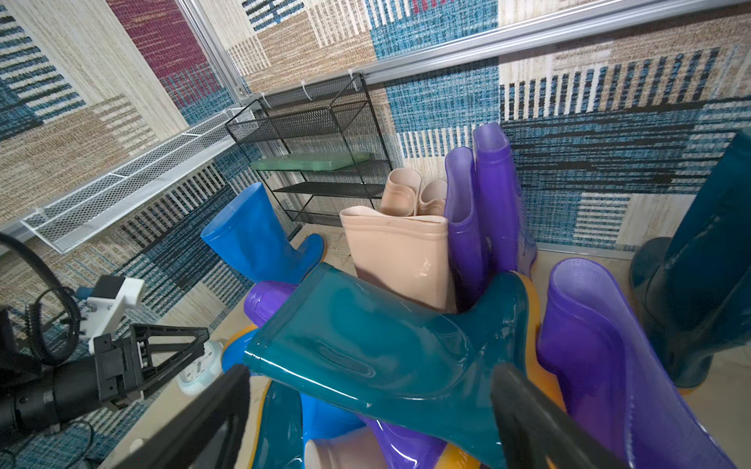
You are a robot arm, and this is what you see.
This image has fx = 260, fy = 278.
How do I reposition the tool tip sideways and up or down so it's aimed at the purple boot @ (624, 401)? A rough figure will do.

15 cm to the right, 7 cm down

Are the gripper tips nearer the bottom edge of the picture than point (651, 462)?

No

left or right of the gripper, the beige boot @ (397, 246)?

Right

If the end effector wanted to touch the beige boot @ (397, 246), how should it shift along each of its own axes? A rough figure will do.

3 cm to the right, 6 cm down, 21 cm forward

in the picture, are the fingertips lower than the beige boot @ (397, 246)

Yes

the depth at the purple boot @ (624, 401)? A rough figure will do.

16 cm

